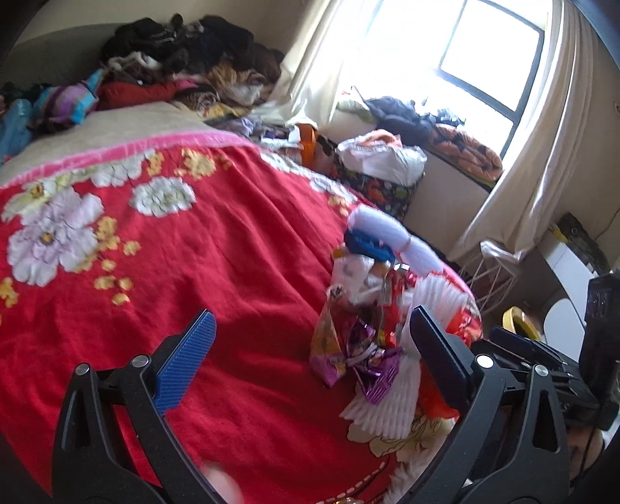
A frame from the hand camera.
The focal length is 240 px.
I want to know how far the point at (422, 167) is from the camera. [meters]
Depth: 1.200 m.

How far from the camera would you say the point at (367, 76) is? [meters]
About 1.635 m from the camera.

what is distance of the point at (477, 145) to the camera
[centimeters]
Looks like 115.4 cm.

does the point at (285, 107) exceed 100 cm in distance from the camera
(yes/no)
Yes

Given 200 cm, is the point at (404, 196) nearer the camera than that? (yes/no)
Yes

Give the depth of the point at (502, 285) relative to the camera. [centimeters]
It's roughly 102.9 cm from the lens.

